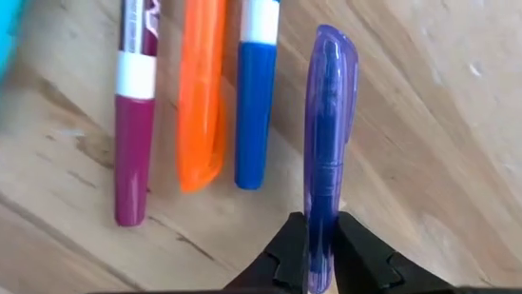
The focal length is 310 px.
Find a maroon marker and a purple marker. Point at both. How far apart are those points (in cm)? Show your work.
Maroon marker: pixel (130, 124), depth ≈ 10.0 cm
Purple marker: pixel (326, 143), depth ≈ 9.0 cm
Gap in the image plane ≈ 6.3 cm
Depth gap = 10.0 - 9.0 = 1.0 cm
Total distance = √(gap in the image plane² + depth gap²) = √(6.3² + 1.0²) = 6.4 cm
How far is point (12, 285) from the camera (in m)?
0.134
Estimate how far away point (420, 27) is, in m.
0.102
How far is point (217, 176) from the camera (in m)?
0.118
